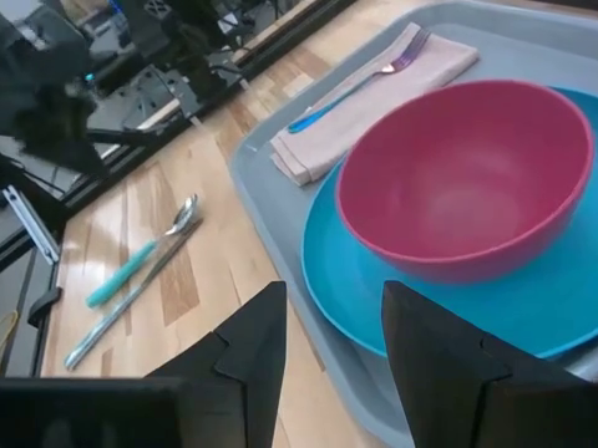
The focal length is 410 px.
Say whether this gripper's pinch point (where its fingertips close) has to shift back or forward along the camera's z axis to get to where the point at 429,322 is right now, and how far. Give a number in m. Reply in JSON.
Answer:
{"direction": "back", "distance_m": 0.030}

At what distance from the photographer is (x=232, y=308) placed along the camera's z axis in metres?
0.384

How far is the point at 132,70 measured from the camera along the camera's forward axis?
113.1 centimetres

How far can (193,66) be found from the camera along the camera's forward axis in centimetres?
66.5

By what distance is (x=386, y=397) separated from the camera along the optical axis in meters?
0.258

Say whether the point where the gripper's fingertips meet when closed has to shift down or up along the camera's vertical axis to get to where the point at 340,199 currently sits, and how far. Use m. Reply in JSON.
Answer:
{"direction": "up", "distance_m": 0.036}

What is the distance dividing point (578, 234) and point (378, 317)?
13.9cm

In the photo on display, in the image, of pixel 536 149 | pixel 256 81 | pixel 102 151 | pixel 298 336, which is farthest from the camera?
pixel 102 151

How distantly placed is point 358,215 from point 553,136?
13.0cm

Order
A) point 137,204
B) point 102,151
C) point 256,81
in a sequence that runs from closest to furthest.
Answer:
point 137,204
point 256,81
point 102,151

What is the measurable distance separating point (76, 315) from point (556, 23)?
0.624 m

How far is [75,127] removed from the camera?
394mm

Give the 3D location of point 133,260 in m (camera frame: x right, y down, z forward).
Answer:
(-0.208, 0.046, 0.504)

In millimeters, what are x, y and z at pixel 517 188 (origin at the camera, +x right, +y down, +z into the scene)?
(153, -25, 281)

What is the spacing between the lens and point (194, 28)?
0.640 m

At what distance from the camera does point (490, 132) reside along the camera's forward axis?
0.290 m

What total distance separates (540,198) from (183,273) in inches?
14.01

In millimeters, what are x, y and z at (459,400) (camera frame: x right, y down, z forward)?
(26, 29, 65)

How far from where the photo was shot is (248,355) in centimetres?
6.4

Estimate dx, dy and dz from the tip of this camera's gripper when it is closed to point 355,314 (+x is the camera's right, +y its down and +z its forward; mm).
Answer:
(31, 46, 179)

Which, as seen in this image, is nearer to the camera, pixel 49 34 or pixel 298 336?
pixel 298 336

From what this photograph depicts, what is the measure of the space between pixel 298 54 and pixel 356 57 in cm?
18.8

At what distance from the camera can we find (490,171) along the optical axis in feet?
0.973

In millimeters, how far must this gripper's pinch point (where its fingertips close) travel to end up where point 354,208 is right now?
179

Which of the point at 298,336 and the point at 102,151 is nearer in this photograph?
the point at 298,336

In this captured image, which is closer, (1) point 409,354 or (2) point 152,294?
(1) point 409,354

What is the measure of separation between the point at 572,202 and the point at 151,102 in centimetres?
367.9
